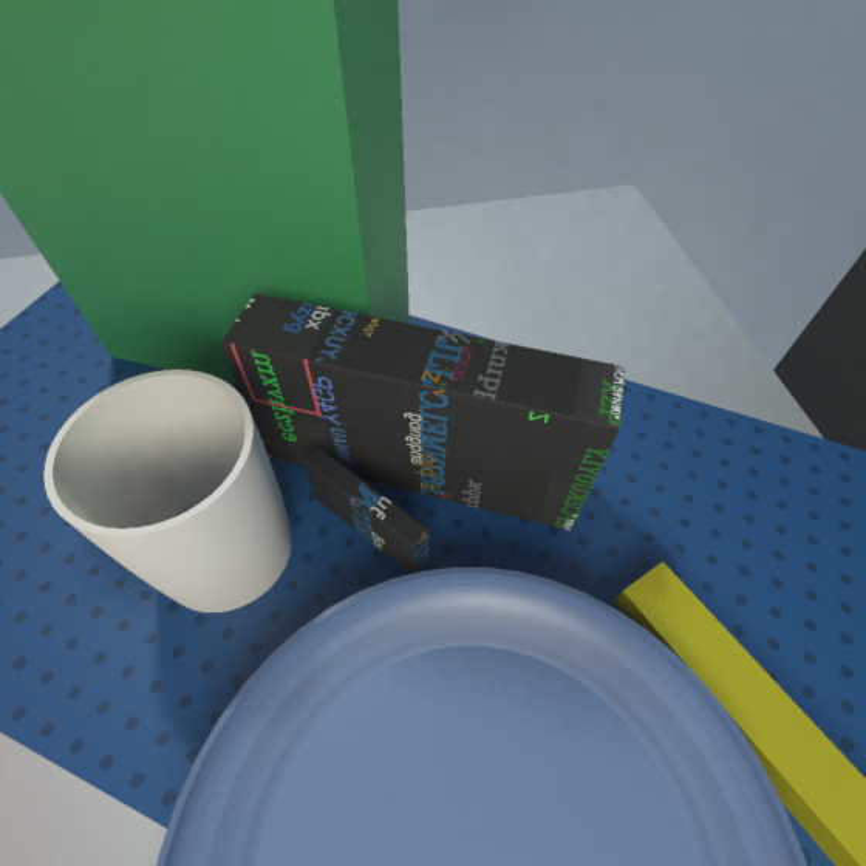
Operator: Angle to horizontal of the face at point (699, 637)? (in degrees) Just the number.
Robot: 0
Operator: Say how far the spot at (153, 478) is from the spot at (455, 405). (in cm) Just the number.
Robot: 14
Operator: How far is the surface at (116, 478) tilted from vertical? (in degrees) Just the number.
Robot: 2
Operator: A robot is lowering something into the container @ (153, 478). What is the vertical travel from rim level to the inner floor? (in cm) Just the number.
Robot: 8
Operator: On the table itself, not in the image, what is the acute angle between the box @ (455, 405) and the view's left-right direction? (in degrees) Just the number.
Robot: 15
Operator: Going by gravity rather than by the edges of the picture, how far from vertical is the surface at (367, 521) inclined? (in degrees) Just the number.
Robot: 1
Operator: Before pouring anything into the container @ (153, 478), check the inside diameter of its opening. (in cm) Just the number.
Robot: 6
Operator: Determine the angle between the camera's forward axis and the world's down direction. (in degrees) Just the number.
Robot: 35
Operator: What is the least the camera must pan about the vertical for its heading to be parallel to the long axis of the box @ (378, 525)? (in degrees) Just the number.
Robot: 52
